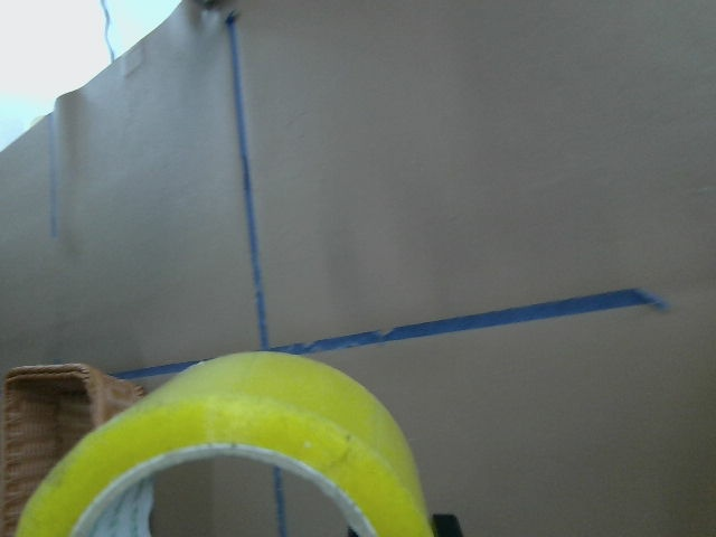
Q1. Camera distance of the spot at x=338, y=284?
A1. 429 mm.

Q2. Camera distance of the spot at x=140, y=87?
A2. 636 mm.

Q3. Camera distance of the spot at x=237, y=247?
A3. 505 mm.

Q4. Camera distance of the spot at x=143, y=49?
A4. 638 mm.

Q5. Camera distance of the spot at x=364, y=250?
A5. 416 mm.

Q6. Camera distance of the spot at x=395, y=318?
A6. 393 mm.

